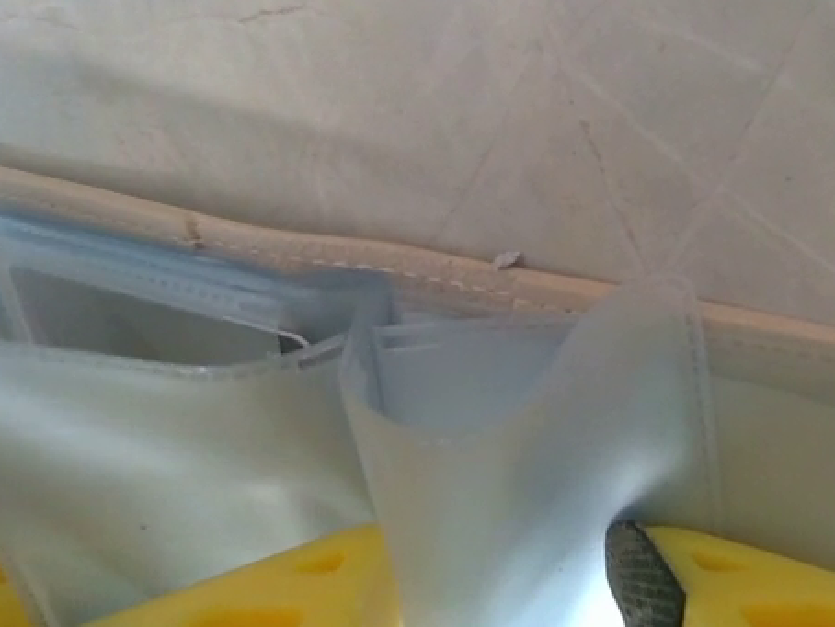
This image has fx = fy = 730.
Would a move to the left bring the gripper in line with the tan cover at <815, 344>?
no

